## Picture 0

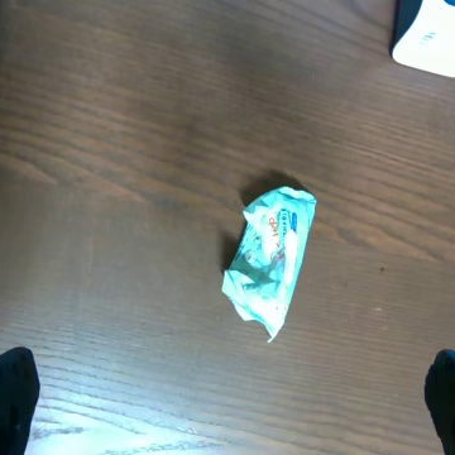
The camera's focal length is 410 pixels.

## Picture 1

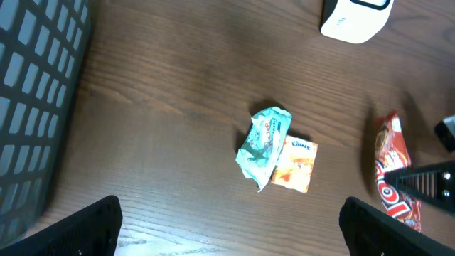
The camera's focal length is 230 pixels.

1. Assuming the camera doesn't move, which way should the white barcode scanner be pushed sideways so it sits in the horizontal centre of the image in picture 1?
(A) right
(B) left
B
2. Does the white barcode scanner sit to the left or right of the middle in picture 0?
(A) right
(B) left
A
